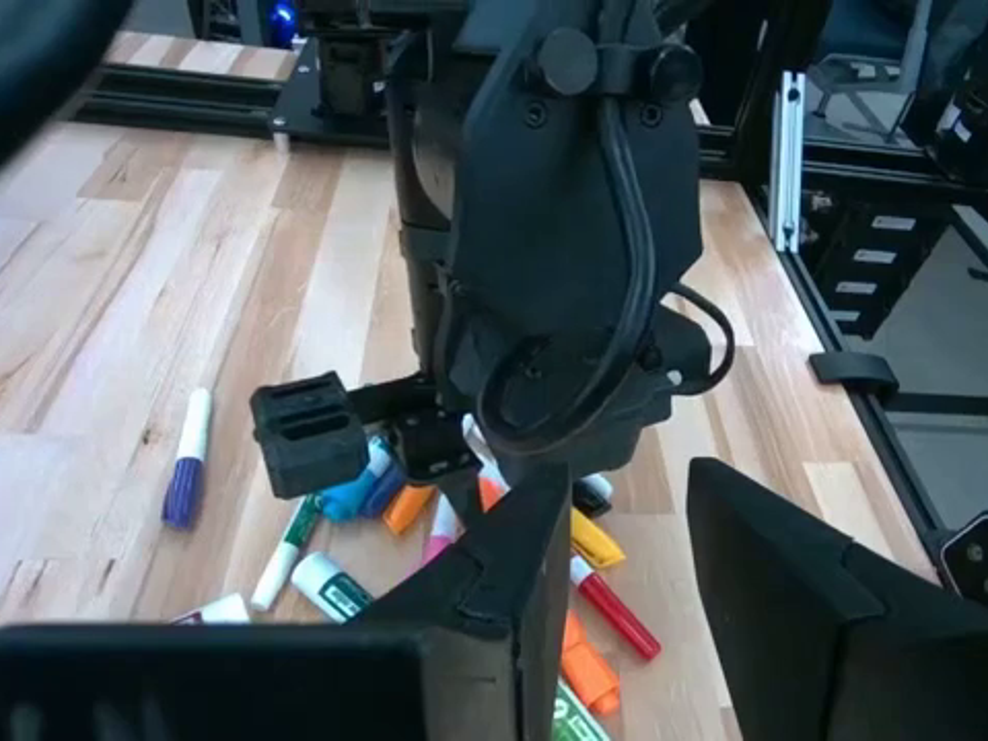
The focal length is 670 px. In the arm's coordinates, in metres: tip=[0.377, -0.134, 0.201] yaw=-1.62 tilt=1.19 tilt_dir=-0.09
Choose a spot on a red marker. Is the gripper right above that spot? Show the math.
Red marker: pixel (591, 585)
Where the gripper would land: below the picture
Error right in the picture ≈ 0.019 m
Error up in the picture ≈ 0.101 m
Picture right, in the arm's axes = (cos(yaw), sin(yaw)) = (cos(-1.62), sin(-1.62)) = (-0.049, -0.999)
Picture up, in the arm's axes = (-sin(yaw), cos(yaw)) = (0.999, -0.049)
Move = error right × picture right + error up × picture up = 0.019 × (-0.049, -0.999) + 0.101 × (0.999, -0.049) = (0.100, -0.024) m
New position = tip + move = (0.377, -0.134) + (0.100, -0.024) = (0.477, -0.158) m
Distance to move = √(0.100² + (-0.024)²) = 0.103 m
Lined up (within 0.02 m)? 0.103 ≥ 0.02, so no
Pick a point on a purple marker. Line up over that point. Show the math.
Purple marker: pixel (188, 474)
Where the gripper would land: below the picture
Error right in the picture ≈ -0.181 m
Error up in the picture ≈ 0.139 m
Picture right, in the arm's axes = (cos(yaw), sin(yaw)) = (cos(-1.62), sin(-1.62)) = (-0.049, -0.999)
Picture up, in the arm's axes = (-sin(yaw), cos(yaw)) = (0.999, -0.049)
Move = error right × picture right + error up × picture up = -0.181 × (-0.049, -0.999) + 0.139 × (0.999, -0.049) = (0.148, 0.174) m
New position = tip + move = (0.377, -0.134) + (0.148, 0.174) = (0.525, 0.040) m
Distance to move = √(0.148² + 0.174²) = 0.228 m
Lined up to begin with (within 0.02 m)? 0.228 ≥ 0.02, so no
